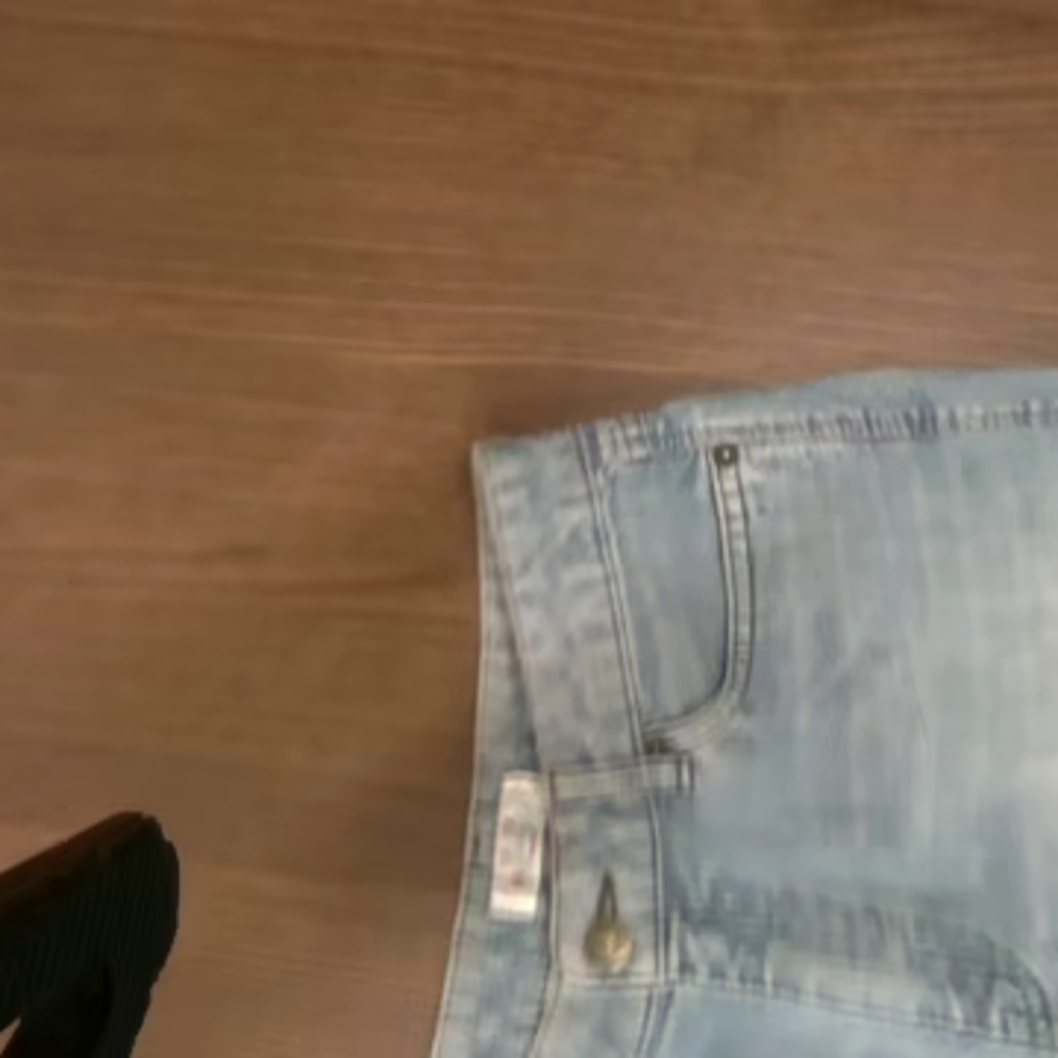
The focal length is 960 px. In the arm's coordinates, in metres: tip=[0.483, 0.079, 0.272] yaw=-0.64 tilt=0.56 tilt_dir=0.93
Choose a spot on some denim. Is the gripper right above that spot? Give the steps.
Denim: pixel (936, 621)
Going straight down, the gripper lands at: (630, 694)
Error right in the picture ~ 0.117 m
Error up in the picture ~ 0.030 m
Picture right, in the arm's axes = (cos(yaw), sin(yaw)) = (cos(-0.64), sin(-0.64)) = (0.802, -0.597)
Picture up, in the arm's axes = (-sin(yaw), cos(yaw)) = (0.597, 0.802)
Move = error right * picture right + error up * picture up = 0.117 * (0.802, -0.597) + 0.030 * (0.597, 0.802) = (0.112, -0.046) m
Target = tip + move = (0.483, 0.079) + (0.112, -0.046) = (0.595, 0.033) m
Length of the move = sqrt(0.112**2 + (-0.046)**2) = 0.121 m
Lined up (within 0.02 m)? 0.121 >= 0.02, so no
